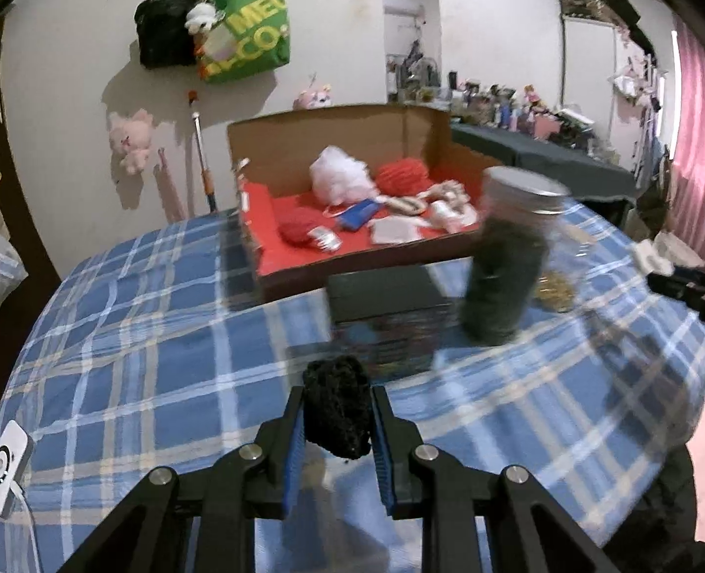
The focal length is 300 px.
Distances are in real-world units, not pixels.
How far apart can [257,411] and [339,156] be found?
0.335 m

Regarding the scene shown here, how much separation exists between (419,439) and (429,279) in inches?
4.45

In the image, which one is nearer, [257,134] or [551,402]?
[551,402]

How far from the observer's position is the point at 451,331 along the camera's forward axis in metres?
0.232

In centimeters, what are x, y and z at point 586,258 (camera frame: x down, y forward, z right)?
(-3.2, 21.3, 21.1)

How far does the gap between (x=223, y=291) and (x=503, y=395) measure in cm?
26.0

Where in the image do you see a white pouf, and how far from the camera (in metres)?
(342, 176), 0.379 metres

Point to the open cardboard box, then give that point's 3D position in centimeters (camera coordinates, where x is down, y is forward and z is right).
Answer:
[332,139], at (-23.2, 43.7, -2.9)

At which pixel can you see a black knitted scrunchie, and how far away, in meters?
(337, 413), 0.097 meters

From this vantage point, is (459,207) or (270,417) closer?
(270,417)

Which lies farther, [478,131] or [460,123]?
[460,123]

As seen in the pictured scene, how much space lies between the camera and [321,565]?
10.0cm

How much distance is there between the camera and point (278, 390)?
19.1 centimetres

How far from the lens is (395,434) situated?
0.082m

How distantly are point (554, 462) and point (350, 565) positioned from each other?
138 millimetres

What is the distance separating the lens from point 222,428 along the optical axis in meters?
0.165

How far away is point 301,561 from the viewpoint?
0.101 meters

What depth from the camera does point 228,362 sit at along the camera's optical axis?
0.207 m

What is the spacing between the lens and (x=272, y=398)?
0.185 metres

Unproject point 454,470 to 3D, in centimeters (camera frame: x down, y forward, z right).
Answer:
(4.6, 6.3, 2.7)
